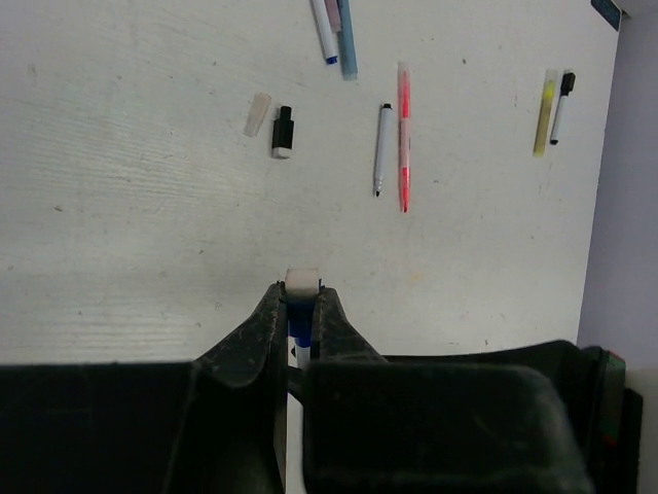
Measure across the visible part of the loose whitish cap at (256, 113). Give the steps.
True span ≈ 3.5 cm
Edges: (249, 136), (264, 93)
Apparent span = sqrt((264 - 249)^2 + (136 - 93)^2) = 46 px
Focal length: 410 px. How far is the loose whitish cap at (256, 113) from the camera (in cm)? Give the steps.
Depth = focal length * true span / apparent span = 410 * 3.5 / 46 = 31.2 cm
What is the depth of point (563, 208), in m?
0.614
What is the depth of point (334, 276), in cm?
37.6
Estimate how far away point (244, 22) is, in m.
0.303
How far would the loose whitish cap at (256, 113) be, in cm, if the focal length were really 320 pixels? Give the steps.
Depth = focal length * true span / apparent span = 320 * 3.5 / 46 = 24.3 cm
